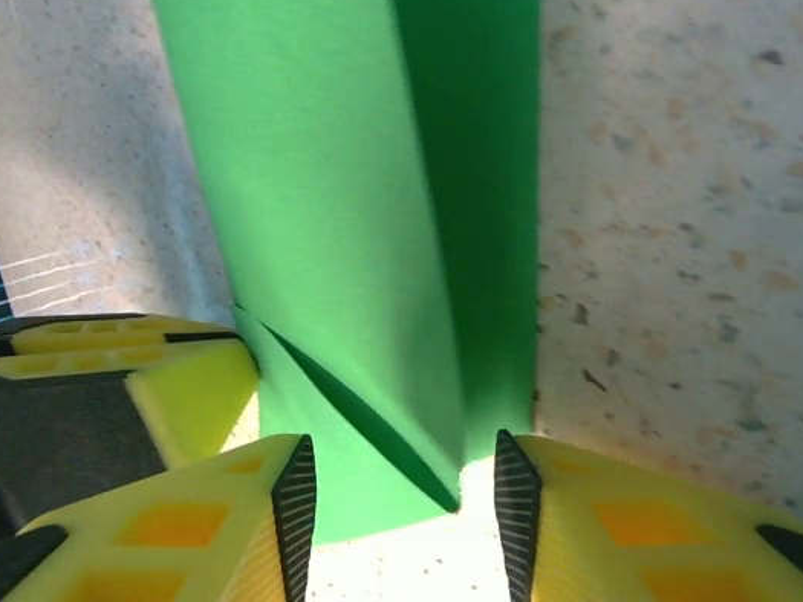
What is the remaining forward travel for the fingers to reach the green paper at (349, 9) in centimetres? Number only.
Answer: 3.0
How much should the hand move in the plane perpendicular to the gripper's axis to point right at the green paper at (349, 9) in centimetres? Number only. Positive means right and up.
Answer: [-0.9, +6.4]
